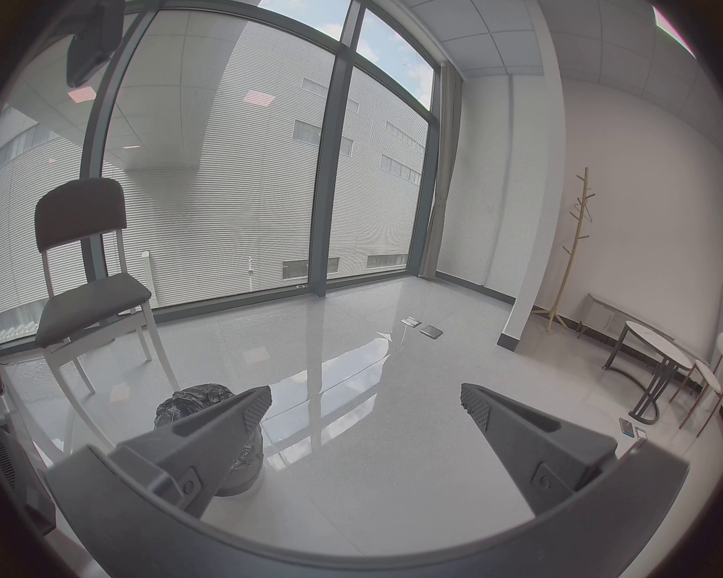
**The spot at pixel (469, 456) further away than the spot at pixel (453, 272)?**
No.

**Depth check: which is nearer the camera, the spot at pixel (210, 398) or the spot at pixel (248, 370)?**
The spot at pixel (210, 398).

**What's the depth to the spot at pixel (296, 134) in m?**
1.175 m.

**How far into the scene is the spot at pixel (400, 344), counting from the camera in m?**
1.124 m.

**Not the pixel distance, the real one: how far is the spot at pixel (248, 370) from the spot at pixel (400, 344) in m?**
0.801 m.

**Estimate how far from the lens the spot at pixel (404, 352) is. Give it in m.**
1.050 m.

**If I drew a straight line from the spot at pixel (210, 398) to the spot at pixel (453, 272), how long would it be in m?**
2.732 m.

